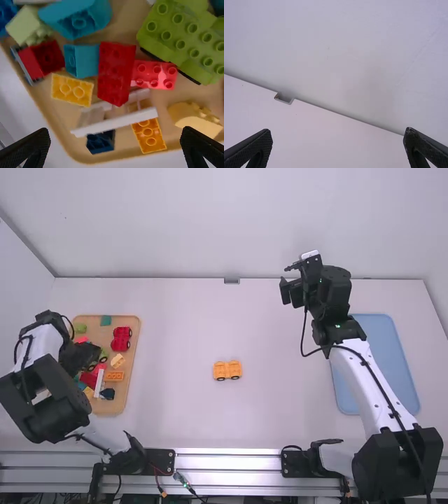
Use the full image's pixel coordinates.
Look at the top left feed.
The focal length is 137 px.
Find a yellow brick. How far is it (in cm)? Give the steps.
Location: (72, 89)
Edge pixels: (51, 85), (91, 95)
Size in the image = sqrt((91 - 51)**2 + (95 - 85)**2) = 41 px
True size ~ 4.7 cm
Depth = focal length * true size / size in the image = 137 * 4.7 / 41 = 15.7 cm
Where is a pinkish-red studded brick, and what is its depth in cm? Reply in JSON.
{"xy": [154, 74], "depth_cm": 14.9}
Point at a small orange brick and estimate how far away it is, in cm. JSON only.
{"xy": [149, 135], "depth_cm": 16.9}
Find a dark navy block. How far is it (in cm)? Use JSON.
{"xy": [101, 142], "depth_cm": 16.1}
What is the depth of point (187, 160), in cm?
8.8
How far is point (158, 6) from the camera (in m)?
0.12
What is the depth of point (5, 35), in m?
0.15
